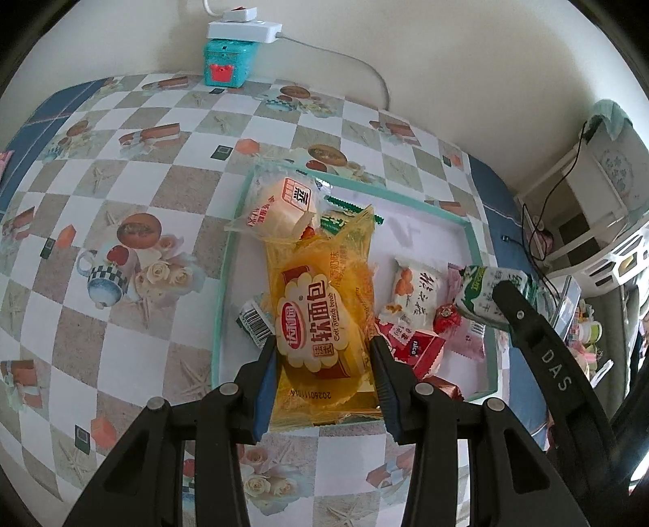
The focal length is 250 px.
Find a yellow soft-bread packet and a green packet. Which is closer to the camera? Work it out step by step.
Yellow soft-bread packet: at (319, 277), depth: about 10.2 cm
Green packet: at (474, 300), depth: about 16.7 cm
Depths: 10.2 < 16.7
Closer to the camera: yellow soft-bread packet
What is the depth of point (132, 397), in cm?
14.2
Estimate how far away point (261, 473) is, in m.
0.15
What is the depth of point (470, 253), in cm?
29.7
